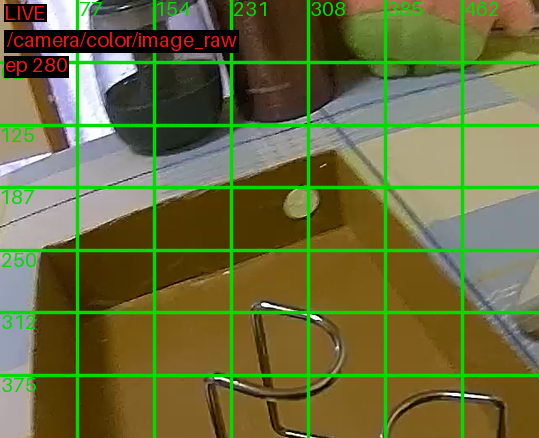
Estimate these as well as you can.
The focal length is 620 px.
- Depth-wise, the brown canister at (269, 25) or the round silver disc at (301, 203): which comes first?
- The round silver disc
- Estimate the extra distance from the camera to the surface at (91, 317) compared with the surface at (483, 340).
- About 14.9cm
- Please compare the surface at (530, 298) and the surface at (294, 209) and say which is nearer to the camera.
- The surface at (530, 298)
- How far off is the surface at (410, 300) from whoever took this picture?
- About 36.0cm
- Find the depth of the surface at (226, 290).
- About 42.1cm
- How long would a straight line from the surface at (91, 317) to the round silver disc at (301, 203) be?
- About 16.8cm
